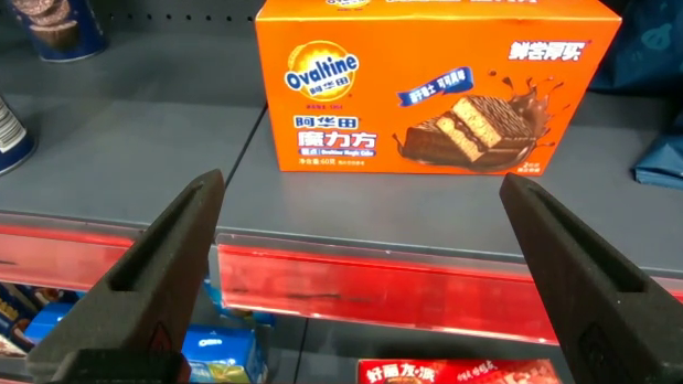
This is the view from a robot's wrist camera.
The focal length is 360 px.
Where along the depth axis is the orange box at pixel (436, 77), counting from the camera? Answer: 22.1cm.
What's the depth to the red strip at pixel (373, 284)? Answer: 22.6cm.
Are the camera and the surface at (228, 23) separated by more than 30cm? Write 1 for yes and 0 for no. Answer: 1
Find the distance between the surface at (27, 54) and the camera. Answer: 41.1cm.
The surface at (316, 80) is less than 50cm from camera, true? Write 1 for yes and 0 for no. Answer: 1
